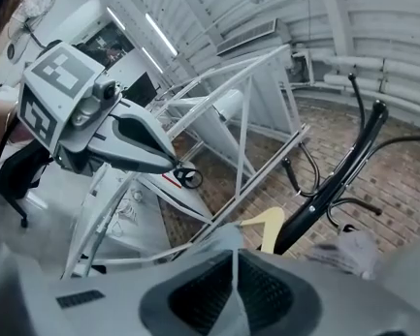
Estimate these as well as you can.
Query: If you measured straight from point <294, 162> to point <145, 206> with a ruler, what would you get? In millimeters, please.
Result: roughly 1245 millimeters
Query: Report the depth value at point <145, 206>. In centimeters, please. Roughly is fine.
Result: Depth: 121 centimeters.
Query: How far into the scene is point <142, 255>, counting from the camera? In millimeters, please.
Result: Around 834 millimeters.
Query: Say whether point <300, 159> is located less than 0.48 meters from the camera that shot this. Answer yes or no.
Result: No
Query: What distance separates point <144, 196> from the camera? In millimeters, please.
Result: Close to 1318 millimeters.
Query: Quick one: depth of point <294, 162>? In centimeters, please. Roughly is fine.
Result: I'd estimate 94 centimeters.
